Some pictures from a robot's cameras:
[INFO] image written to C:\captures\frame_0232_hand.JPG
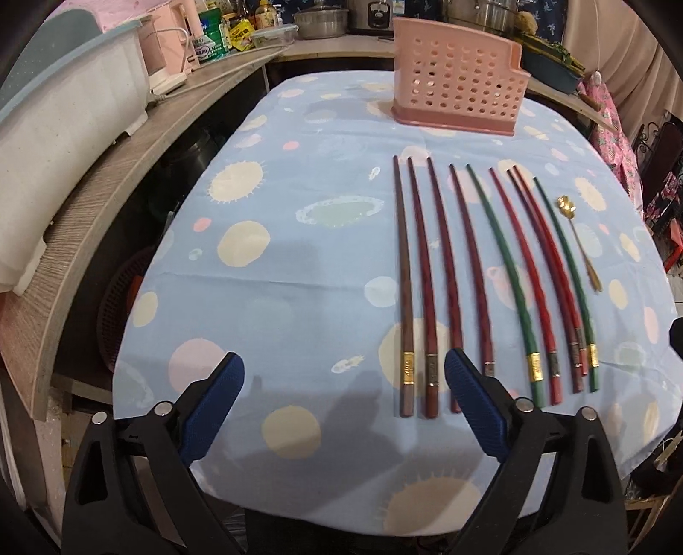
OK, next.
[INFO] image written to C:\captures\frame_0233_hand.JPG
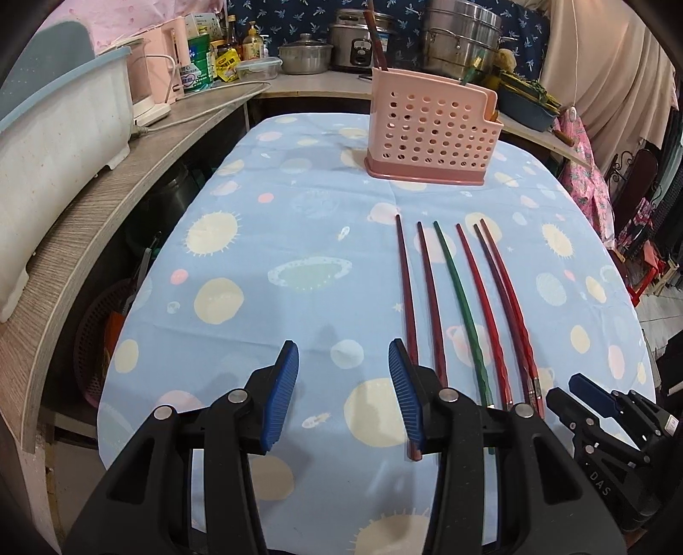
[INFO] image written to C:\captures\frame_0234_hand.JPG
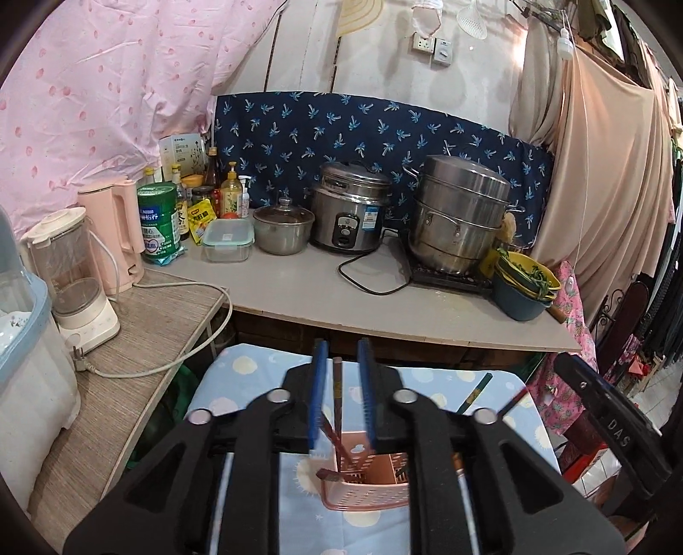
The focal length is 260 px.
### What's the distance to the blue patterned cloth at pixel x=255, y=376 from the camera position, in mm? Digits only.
436

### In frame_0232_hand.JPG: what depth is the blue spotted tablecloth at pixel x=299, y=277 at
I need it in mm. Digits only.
188

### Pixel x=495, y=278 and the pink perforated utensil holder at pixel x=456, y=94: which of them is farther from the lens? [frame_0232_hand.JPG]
pink perforated utensil holder at pixel x=456, y=94

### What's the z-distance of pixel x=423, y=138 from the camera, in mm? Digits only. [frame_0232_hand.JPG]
274

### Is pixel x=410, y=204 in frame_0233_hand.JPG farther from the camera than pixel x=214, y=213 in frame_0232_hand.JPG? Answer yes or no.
yes

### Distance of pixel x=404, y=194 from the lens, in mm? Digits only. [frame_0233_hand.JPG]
312

